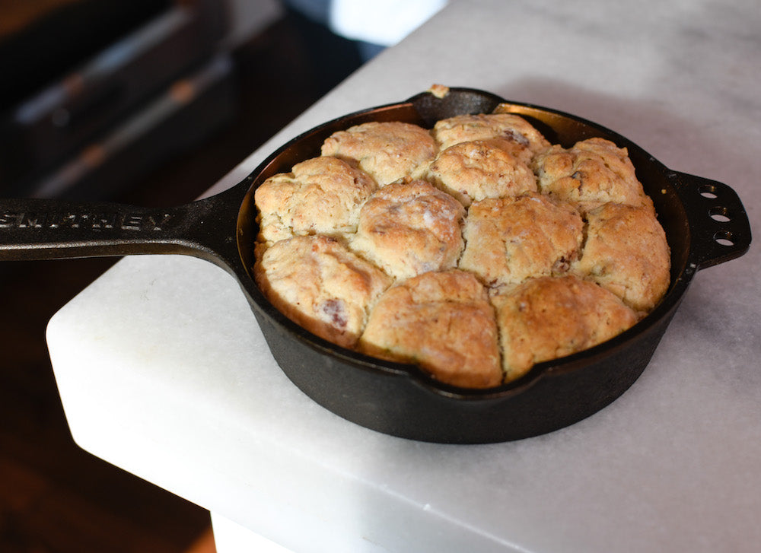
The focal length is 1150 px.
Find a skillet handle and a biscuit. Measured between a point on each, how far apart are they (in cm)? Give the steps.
Skillet handle: pixel (713, 220), depth ≈ 66.7 cm
Biscuit: pixel (555, 320), depth ≈ 61.1 cm
Gap across the image ≈ 11.4 cm
Depth gap = 66.7 - 61.1 = 5.6 cm
Straight-line distance = sqrt(gap across the image^2 + depth gap^2) = sqrt(11.4^2 + 5.6^2) = 12.7 cm
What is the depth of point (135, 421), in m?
0.691
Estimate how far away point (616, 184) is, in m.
0.696
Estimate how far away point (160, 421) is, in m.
0.679
